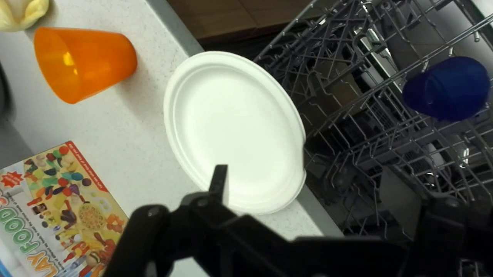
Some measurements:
### When the food-toy box at <64, 218> is moved to the plate at <233, 124>, does it go right or left in the photo?
right

### Should the plate at <233, 124> go down or up in the frame in order to reach the orange cup at <86, 58>?
up

### Is the plate at <233, 124> small enough across to fit between gripper fingers set to 0.34 m? Yes or no?
yes

### Pretend the robot grabs the food-toy box at <64, 218> and brings it to the blue cup at <445, 92>. Does the gripper carry it left or right in the frame?
right

